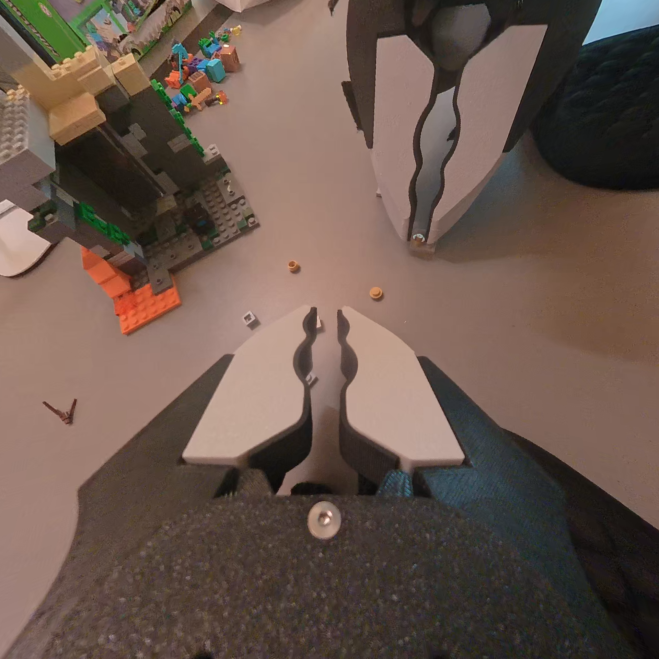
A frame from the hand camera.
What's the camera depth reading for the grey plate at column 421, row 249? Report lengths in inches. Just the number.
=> 7.1
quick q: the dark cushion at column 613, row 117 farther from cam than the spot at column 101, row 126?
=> No.
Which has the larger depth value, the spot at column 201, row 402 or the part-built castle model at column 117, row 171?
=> part-built castle model at column 117, row 171
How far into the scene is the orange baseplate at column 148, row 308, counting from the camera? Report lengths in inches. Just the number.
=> 8.3
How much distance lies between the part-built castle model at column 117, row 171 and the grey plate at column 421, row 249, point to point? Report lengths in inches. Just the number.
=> 9.5
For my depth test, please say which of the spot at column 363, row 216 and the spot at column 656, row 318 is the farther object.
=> spot at column 363, row 216
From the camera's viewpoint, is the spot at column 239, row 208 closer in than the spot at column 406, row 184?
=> No.
